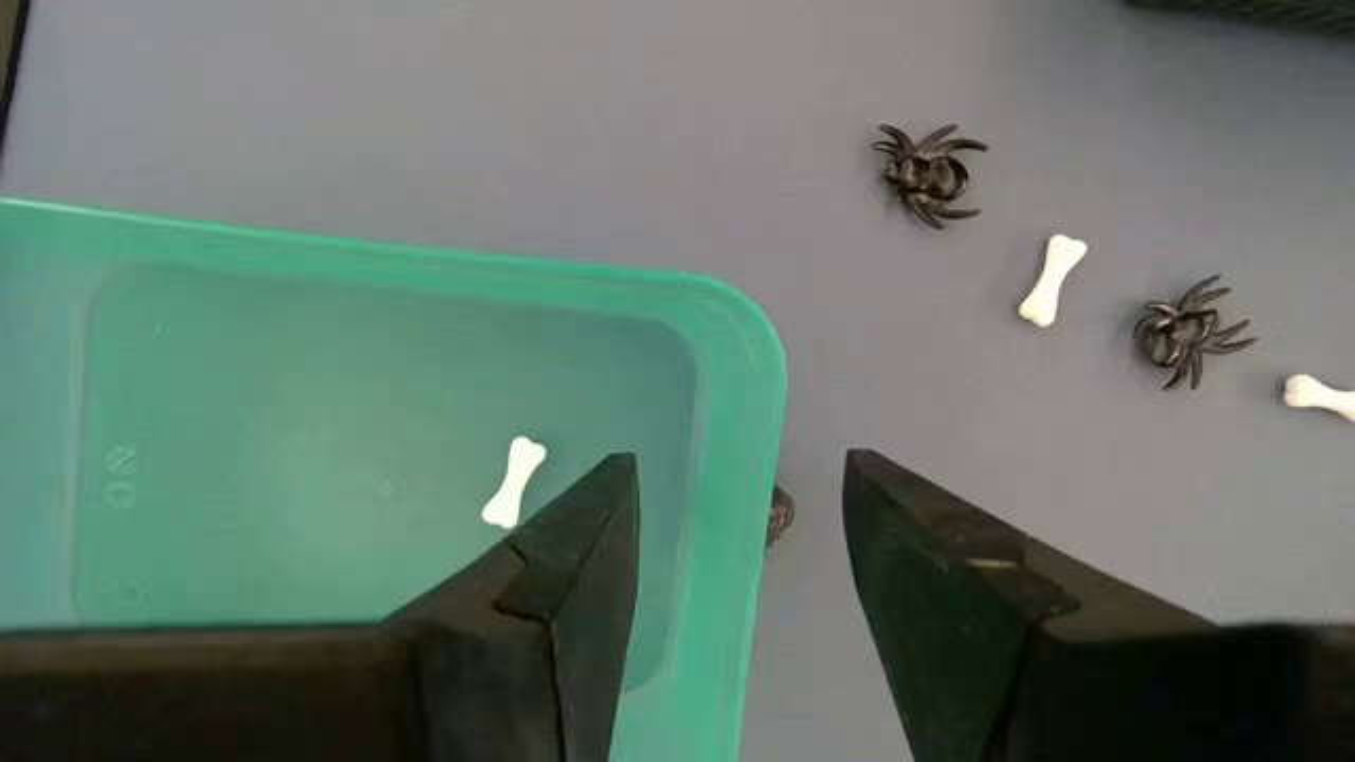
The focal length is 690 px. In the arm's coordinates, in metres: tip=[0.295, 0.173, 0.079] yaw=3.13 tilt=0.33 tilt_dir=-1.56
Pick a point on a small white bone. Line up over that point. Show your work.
Small white bone: at (1066, 252)
Spot straight below the gripper: (712, 441)
Error right in the picture ≈ 0.096 m
Error up in the picture ≈ 0.052 m
Picture right, in the arm's axes = (cos(yaw), sin(yaw)) = (cos(3.13), sin(3.13)) = (-1.000, 0.012)
Picture up, in the arm's axes = (-sin(yaw), cos(yaw)) = (-0.012, -1.000)
Move = error right * picture right + error up * picture up = 0.096 * (-1.000, 0.012) + 0.052 * (-0.012, -1.000) = (-0.097, -0.051) m
Goal = tip + move = (0.295, 0.173) + (-0.097, -0.051) = (0.198, 0.122) m
Distance to move = sqrt((-0.097)^2 + (-0.051)^2) = 0.110 m
Lined up before the move (within 0.02 m)? 0.110 >= 0.02, so no
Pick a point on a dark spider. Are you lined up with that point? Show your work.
Dark spider: at (924, 172)
Spot straight below the gripper: (712, 441)
Error right in the picture ≈ 0.057 m
Error up in the picture ≈ 0.073 m
Picture right, in the arm's axes = (cos(yaw), sin(yaw)) = (cos(3.13), sin(3.13)) = (-1.000, 0.012)
Picture up, in the arm's axes = (-sin(yaw), cos(yaw)) = (-0.012, -1.000)
Move = error right * picture right + error up * picture up = 0.057 * (-1.000, 0.012) + 0.073 * (-0.012, -1.000) = (-0.058, -0.072) m
Goal = tip + move = (0.295, 0.173) + (-0.058, -0.072) = (0.237, 0.101) m
Distance to move = sqrt((-0.058)^2 + (-0.072)^2) = 0.092 m
Lined up (within 0.02 m)? 0.092 >= 0.02, so no
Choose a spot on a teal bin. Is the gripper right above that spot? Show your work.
Teal bin: at (276, 388)
Spot straight below the gripper: (712, 441)
Error right in the picture ≈ -0.119 m
Error up in the picture ≈ 0.014 m
Picture right, in the arm's axes = (cos(yaw), sin(yaw)) = (cos(3.13), sin(3.13)) = (-1.000, 0.012)
Picture up, in the arm's axes = (-sin(yaw), cos(yaw)) = (-0.012, -1.000)
Move = error right * picture right + error up * picture up = -0.119 * (-1.000, 0.012) + 0.014 * (-0.012, -1.000) = (0.119, -0.015) m
Goal = tip + move = (0.295, 0.173) + (0.119, -0.015) = (0.414, 0.158) m
Distance to move = sqrt(0.119^2 + (-0.015)^2) = 0.120 m
Lined up (within 0.02 m)? 0.120 >= 0.02, so no
